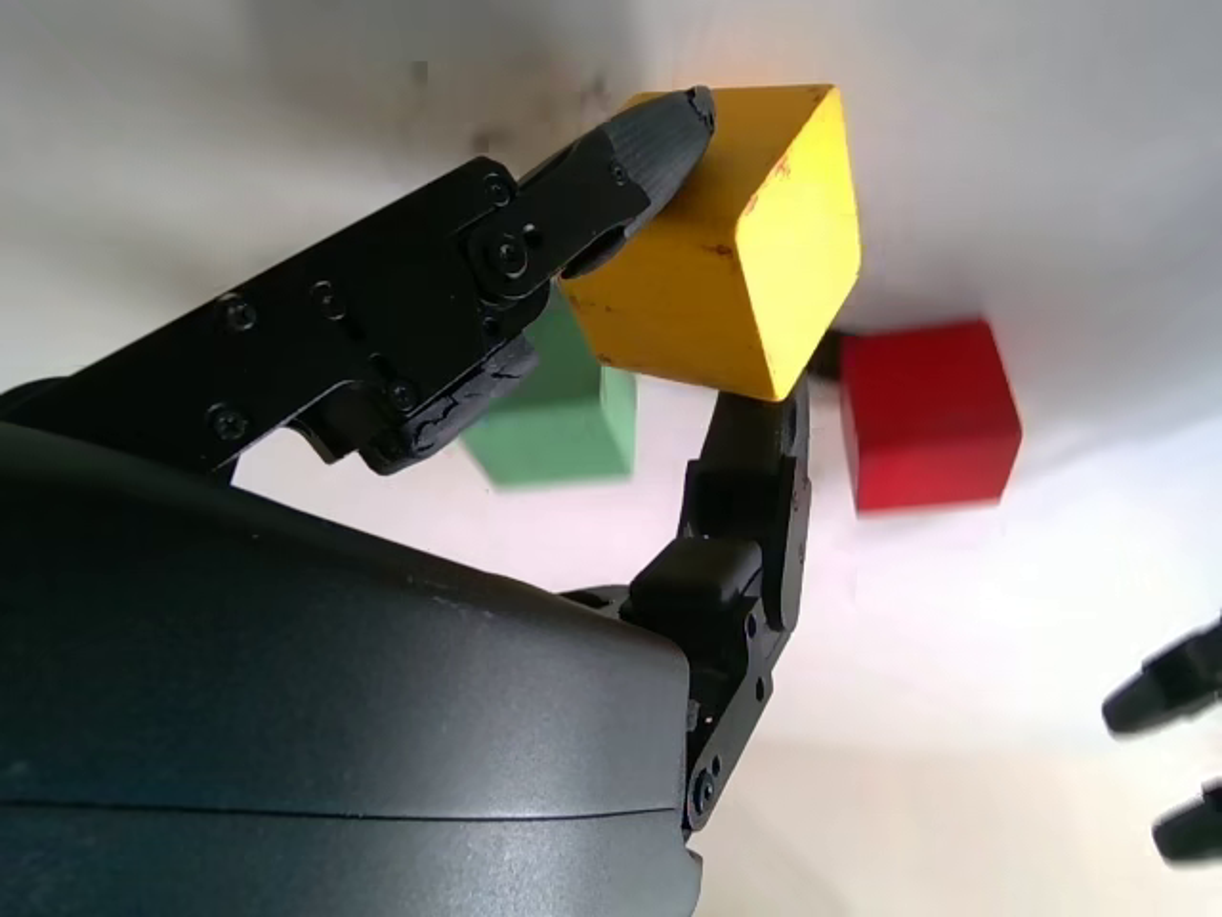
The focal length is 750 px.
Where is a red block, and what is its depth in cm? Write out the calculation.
Position in the image: (930, 415)
Endpoints: (920, 332), (942, 504)
Span in pixels = √((942 - 920)² + (504 - 332)²) = 173 px
Physical span ≈ 5.8 cm
Depth = focal length · physical span / span in pixels = 750 · 5.8 / 173 = 25.1 cm
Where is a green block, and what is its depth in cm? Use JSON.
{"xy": [566, 425], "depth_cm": 22.2}
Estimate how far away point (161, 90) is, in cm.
18.5
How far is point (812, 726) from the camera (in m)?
0.724
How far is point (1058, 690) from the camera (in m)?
0.590
